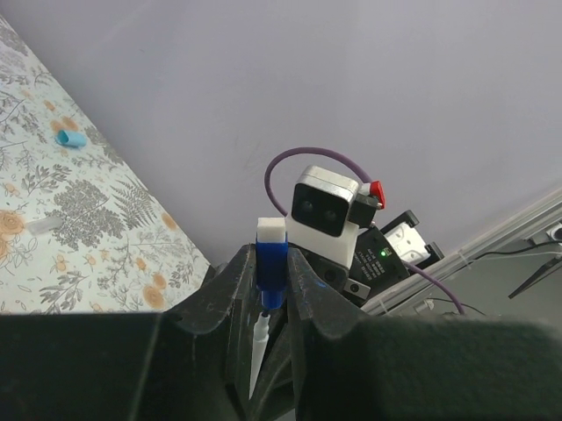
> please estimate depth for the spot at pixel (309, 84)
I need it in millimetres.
672
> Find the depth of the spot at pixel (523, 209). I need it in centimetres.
74.1
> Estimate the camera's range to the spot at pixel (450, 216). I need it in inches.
29.4
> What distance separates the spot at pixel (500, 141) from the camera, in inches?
27.6
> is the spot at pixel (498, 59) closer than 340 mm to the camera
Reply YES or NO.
NO
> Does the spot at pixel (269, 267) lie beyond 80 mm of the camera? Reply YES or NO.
YES
